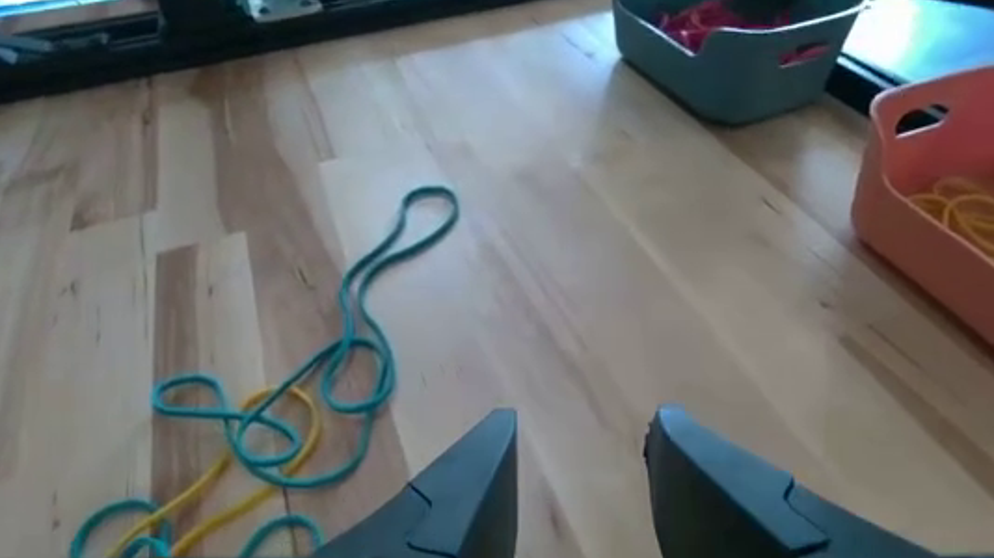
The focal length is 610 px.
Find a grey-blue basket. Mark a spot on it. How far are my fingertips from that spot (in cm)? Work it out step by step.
Where the fingertips would meet: pixel (591, 432), depth ≈ 10.9 cm
Grey-blue basket: pixel (736, 53), depth ≈ 32.2 cm
Forward = object depth - fingertip depth = 32.2 - 10.9 = 21.3 cm
Right of the fingertips ≈ 9.8 cm
Down from the fingertips ≈ -16.7 cm
Total distance = sqrt(forward^2 + right^2 + down^2) = sqrt(21.3^2 + 9.8^2 + (-16.7)^2) = 28.8 cm
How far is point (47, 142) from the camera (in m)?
0.379
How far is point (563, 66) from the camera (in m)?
0.424
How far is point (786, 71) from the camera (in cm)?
33.7
